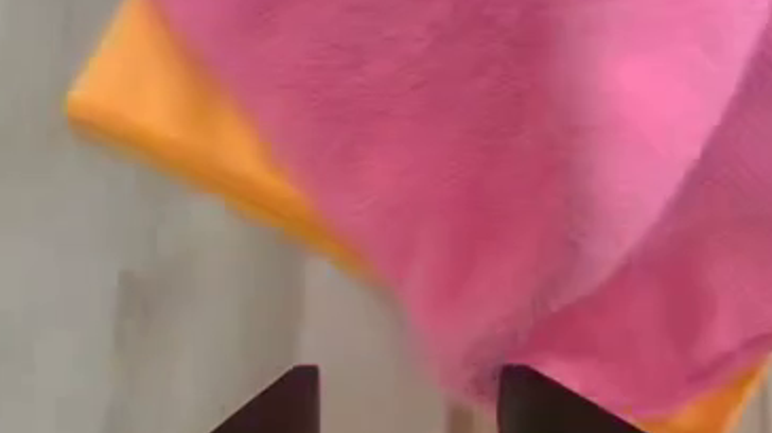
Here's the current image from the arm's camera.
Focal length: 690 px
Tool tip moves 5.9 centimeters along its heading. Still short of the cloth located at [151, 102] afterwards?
Yes

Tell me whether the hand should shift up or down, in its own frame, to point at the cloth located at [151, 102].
Up

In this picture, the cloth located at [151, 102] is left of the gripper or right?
Left

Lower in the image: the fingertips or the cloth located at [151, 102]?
The fingertips

